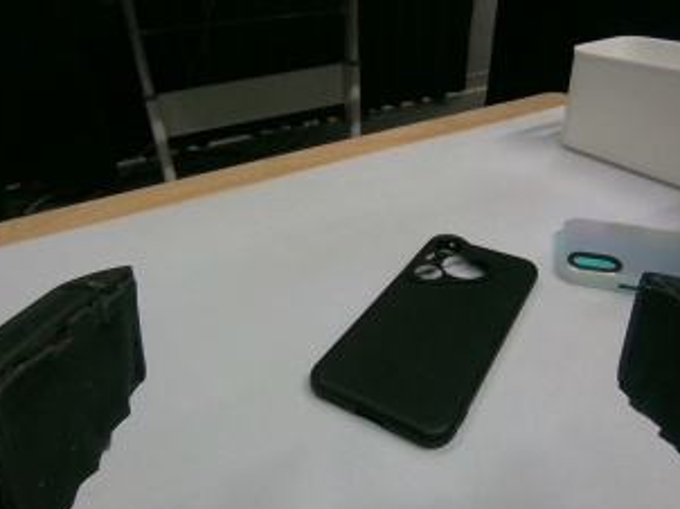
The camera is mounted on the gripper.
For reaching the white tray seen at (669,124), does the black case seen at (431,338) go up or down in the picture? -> up
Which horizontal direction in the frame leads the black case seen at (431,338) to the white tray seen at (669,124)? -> right
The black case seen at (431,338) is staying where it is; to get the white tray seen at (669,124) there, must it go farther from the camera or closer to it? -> closer
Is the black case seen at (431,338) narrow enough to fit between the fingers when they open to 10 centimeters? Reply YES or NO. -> YES
